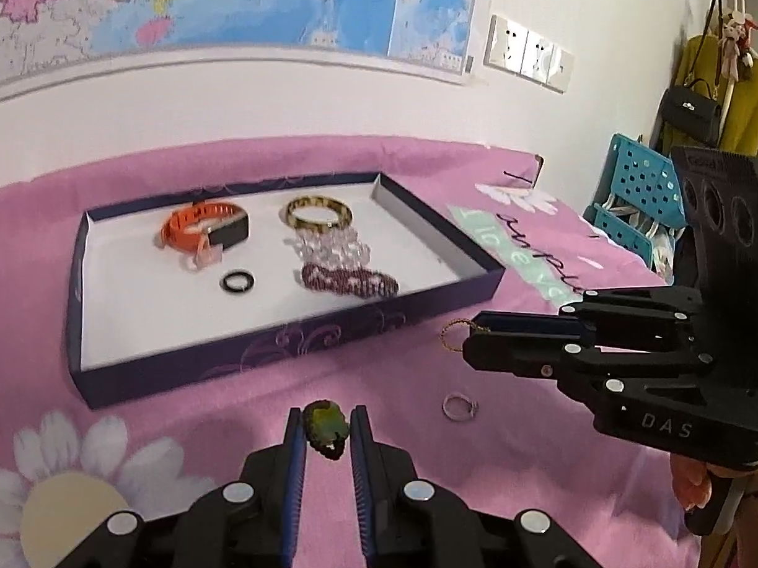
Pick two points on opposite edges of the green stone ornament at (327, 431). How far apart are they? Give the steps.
Actual span: about 2.1 cm
Endpoints: (321, 400), (333, 460)
Apparent span = sqrt((333 - 321)^2 + (460 - 400)^2) = 61 px
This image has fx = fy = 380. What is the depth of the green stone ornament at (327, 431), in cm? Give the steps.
Depth = focal length * actual span / apparent span = 380 * 2.1 / 61 = 13.1 cm
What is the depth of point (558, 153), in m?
0.652
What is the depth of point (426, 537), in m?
0.067
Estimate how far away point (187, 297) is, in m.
0.248
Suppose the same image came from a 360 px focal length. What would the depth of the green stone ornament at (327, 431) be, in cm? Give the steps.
Depth = focal length * actual span / apparent span = 360 * 2.1 / 61 = 12.4 cm
